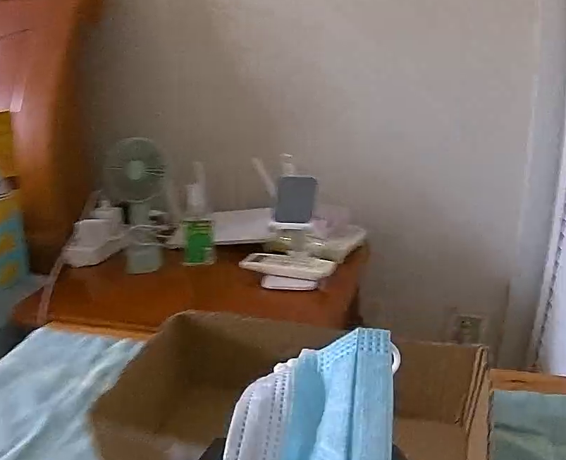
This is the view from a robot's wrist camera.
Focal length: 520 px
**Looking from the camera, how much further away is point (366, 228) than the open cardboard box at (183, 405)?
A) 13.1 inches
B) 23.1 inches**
B

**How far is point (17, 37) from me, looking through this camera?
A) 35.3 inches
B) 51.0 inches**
A

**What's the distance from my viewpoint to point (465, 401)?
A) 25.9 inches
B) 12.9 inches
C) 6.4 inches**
B

